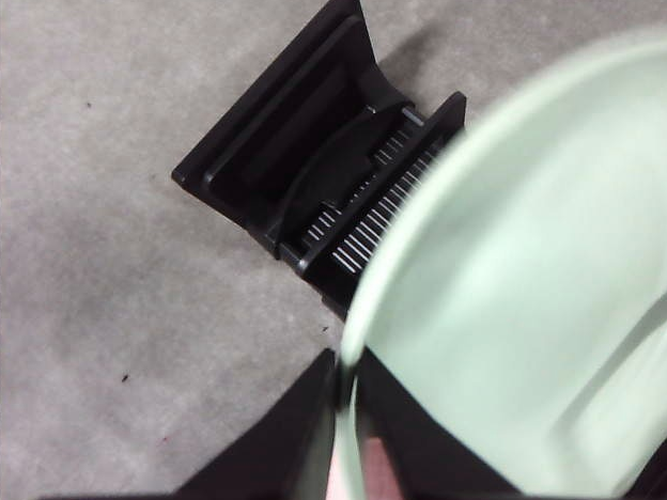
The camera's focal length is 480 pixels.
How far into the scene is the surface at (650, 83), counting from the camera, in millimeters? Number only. 141
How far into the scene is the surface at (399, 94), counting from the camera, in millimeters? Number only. 278
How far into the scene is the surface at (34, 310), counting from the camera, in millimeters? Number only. 305
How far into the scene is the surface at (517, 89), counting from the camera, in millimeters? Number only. 276
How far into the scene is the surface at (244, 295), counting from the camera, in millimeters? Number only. 283
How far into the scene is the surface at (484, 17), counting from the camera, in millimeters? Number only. 287
